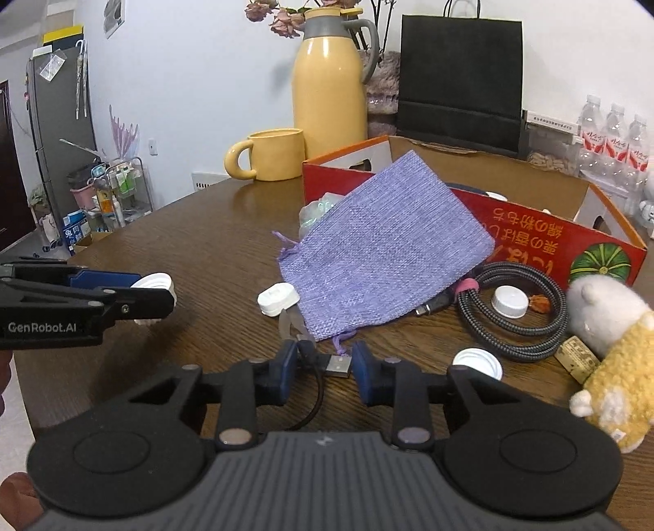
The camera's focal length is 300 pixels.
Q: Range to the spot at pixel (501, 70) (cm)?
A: 39.2
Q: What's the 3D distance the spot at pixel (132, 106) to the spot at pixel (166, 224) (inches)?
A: 62.0
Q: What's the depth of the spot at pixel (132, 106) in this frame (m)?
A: 1.301
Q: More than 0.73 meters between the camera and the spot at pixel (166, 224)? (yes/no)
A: no
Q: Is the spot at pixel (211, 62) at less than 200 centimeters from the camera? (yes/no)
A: yes
